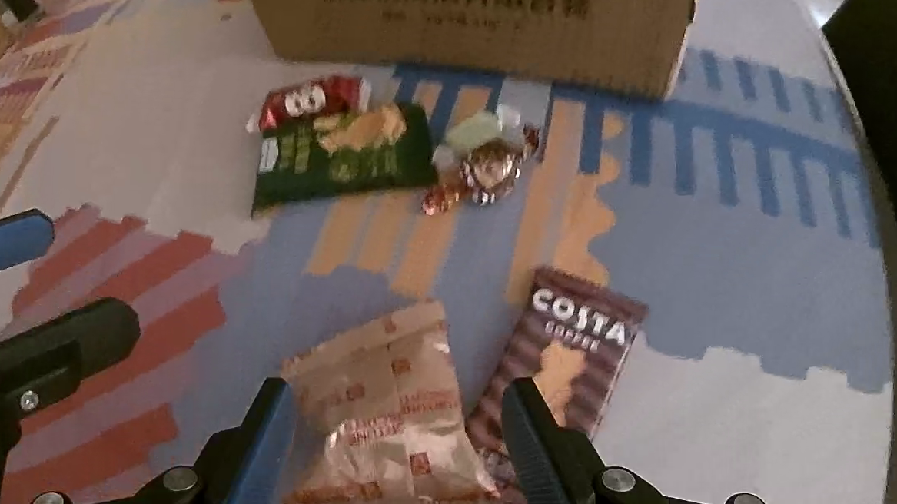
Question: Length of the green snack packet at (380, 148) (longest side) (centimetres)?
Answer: 8.3 cm

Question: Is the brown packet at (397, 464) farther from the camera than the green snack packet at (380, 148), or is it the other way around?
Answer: the green snack packet

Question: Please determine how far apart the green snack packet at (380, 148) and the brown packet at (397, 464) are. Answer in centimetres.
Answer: 14.0 cm

